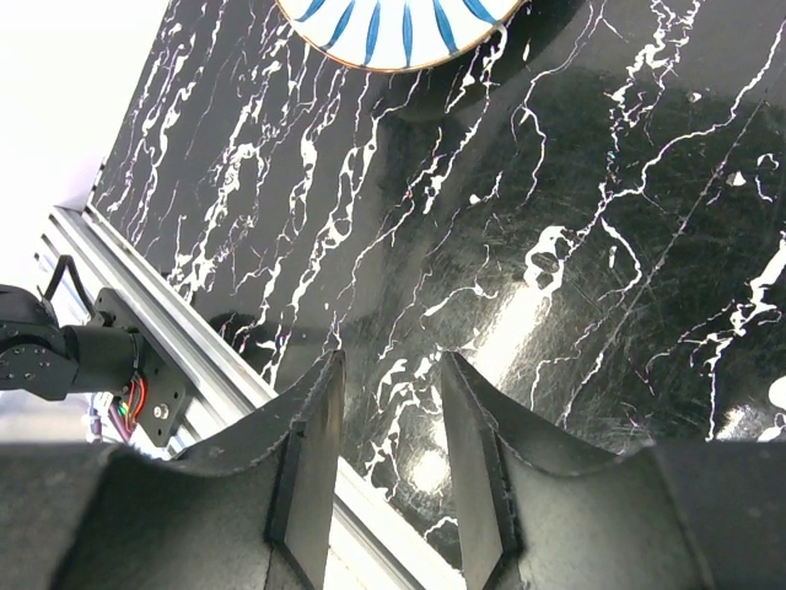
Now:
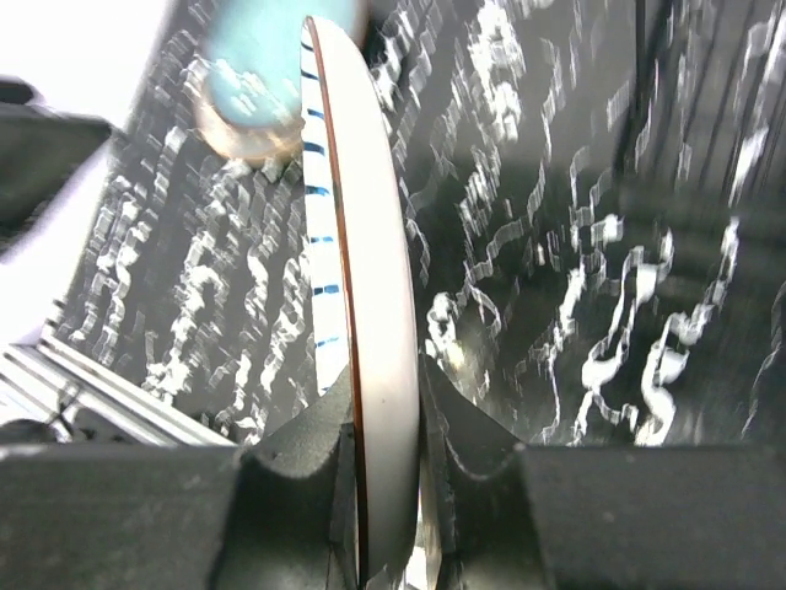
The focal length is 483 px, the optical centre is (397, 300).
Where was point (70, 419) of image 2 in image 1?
[93, 298]
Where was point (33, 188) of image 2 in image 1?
out of view
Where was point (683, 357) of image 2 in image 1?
out of view
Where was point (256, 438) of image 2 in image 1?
[275, 367]
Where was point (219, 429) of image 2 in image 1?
[237, 346]
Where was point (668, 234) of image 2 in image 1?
out of view
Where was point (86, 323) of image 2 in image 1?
[124, 196]
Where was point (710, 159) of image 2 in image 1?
out of view
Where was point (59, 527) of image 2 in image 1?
on the gripper
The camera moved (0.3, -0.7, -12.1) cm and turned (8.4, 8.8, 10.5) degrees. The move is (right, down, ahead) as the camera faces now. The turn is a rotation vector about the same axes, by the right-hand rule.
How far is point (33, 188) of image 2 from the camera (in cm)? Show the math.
Same point in image 1: out of view, so can't triangulate
Estimated depth ≈ 21.6 cm
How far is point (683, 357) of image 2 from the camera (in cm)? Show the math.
Same point in image 1: out of view, so can't triangulate
Estimated depth ≈ 32.6 cm
